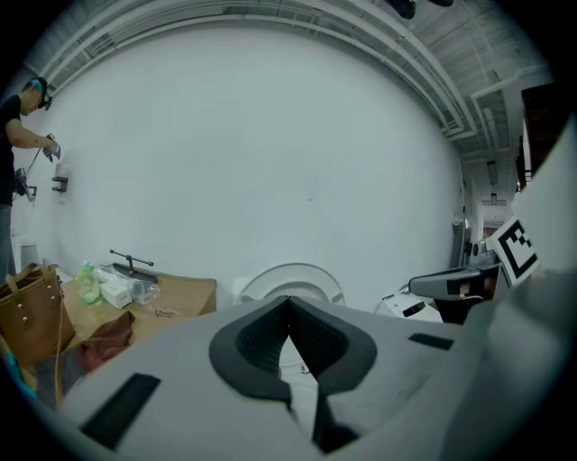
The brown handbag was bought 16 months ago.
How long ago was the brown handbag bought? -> The brown handbag was bought 16 months ago.
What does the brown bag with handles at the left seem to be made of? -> It seems to be made of leather or a leather-like material.
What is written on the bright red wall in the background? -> The wall is white, and no writing is visible on it.
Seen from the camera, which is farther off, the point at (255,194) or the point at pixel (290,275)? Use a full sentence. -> Comparing how far the point at (255,194) and the point at pixel (290,275) are from the camera, the farther is the point at (255,194).
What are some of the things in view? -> person, handbag, green-tinted bottle, cardboard box, toilet seat-like ring, black-and-white marker, wall
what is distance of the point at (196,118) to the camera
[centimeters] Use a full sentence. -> Seen from the camera, the point at (196,118) lies at a depth of 44.9 centimetres.
